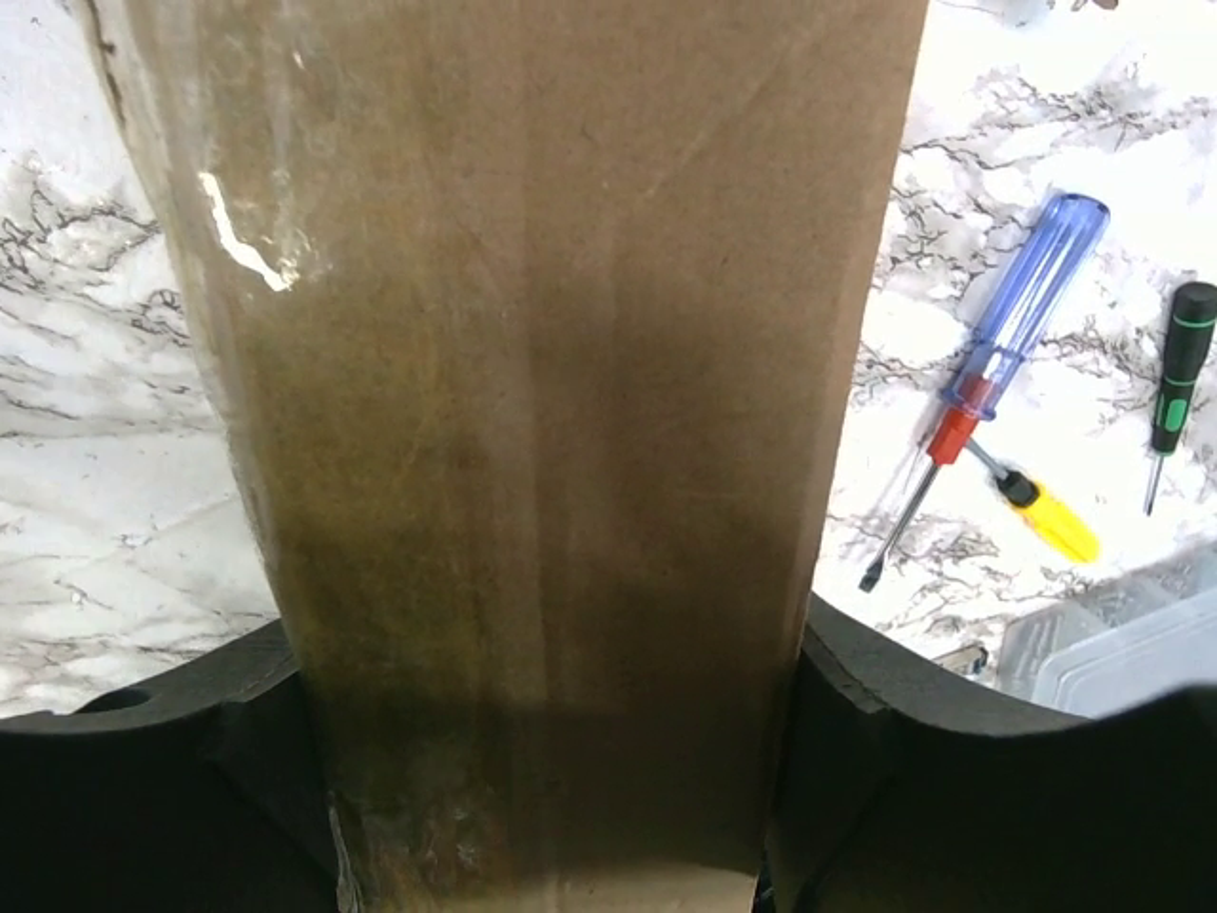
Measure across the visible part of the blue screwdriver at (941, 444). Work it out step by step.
Physical size ≈ 19.8 cm
Edges: (859, 585), (1086, 198)
Size in the image = √((1086 - 859)² + (585 - 198)²) = 449 px
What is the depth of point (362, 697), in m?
0.08
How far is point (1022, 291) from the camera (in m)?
0.31
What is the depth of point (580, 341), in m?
0.07
